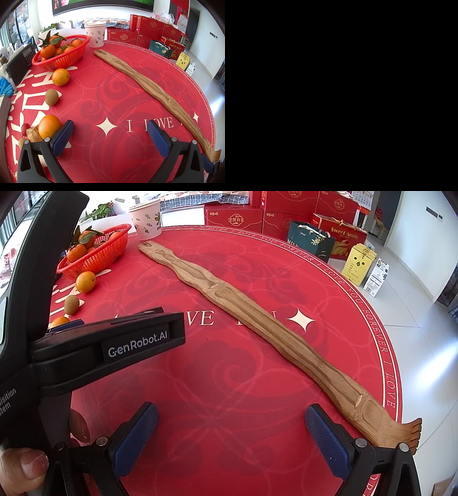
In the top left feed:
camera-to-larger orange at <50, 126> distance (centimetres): 8.1
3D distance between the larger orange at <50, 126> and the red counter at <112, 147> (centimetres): 8.2
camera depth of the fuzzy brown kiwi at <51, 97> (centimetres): 11.5
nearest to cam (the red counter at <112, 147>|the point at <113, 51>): red counter at <112, 147>
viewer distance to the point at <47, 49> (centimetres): 14.1
